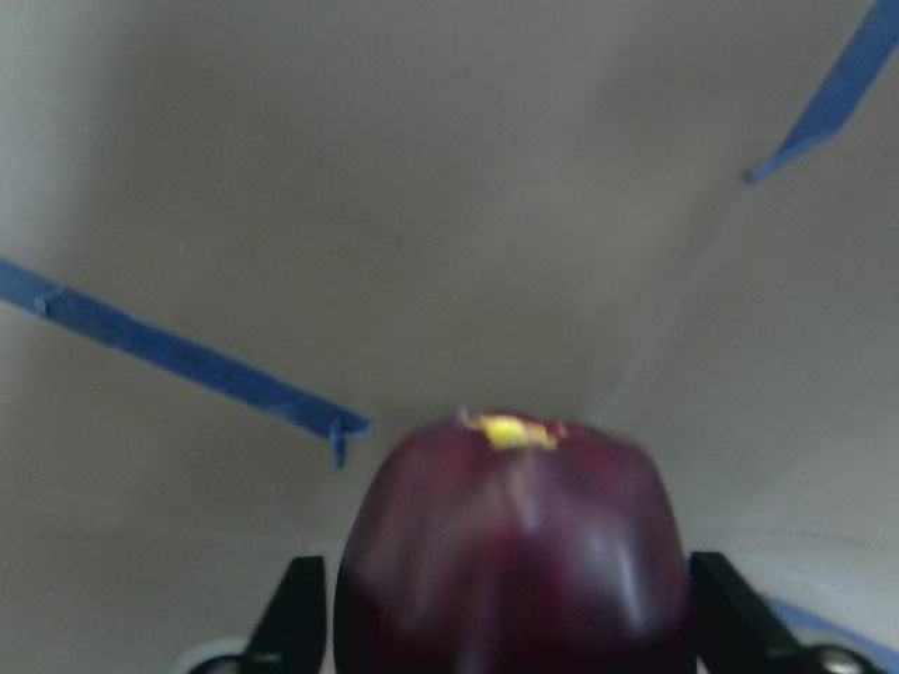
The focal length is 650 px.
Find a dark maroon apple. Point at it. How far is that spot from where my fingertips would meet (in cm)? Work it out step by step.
Where the fingertips would meet: pixel (503, 573), depth ≈ 16.0 cm
Dark maroon apple: pixel (513, 546), depth ≈ 14.5 cm
Ahead = object depth - fingertip depth = 14.5 - 16.0 = -1.5 cm
Right of the fingertips ≈ 0.1 cm
Down from the fingertips ≈ -1.1 cm
Distance = √(ahead² + right² + down²) = √((-1.5)² + 0.1² + (-1.1)²) = 1.9 cm
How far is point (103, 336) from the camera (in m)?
0.16
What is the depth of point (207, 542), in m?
0.18
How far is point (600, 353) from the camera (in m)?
0.16
